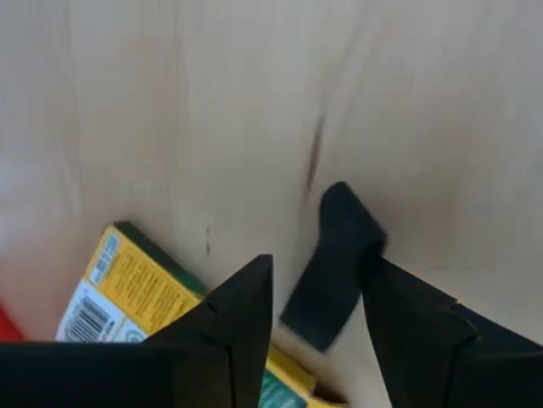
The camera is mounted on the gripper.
Which one's further back, the spot at pixel x=0, y=291 or the yellow packet at x=138, y=288?

Probably the spot at pixel x=0, y=291.

How far does the spot at pixel x=308, y=366 lie from the point of view of this shot?

13 centimetres, roughly.

Given the spot at pixel x=136, y=255 and the spot at pixel x=318, y=58, return the one closer to the camera.

Should be the spot at pixel x=318, y=58.

The spot at pixel x=526, y=217 — depth?

The spot at pixel x=526, y=217 sits about 10 centimetres away.

How far is the spot at pixel x=401, y=226 from where the picture was taken?

11 centimetres from the camera.

distance camera the spot at pixel x=59, y=202

16 centimetres or so.

